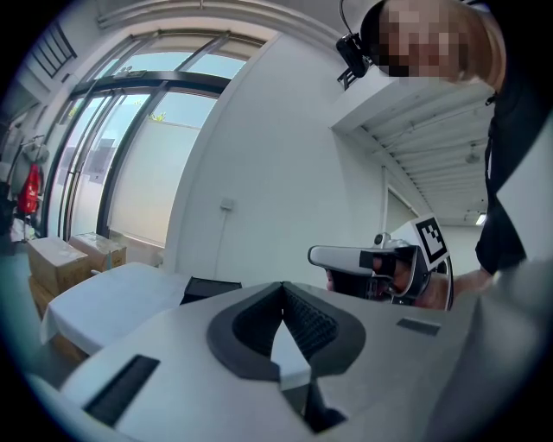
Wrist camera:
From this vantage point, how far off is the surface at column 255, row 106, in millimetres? The surface at column 255, row 106 sits about 980 millimetres away.
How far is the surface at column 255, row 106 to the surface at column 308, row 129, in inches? Straight line: 22 inches.
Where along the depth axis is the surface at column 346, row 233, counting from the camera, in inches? About 51 inches.
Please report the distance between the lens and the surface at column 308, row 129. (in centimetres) I'd say 116 centimetres.
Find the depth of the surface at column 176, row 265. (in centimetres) It's about 78 centimetres away.
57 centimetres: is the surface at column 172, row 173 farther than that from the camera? Yep.
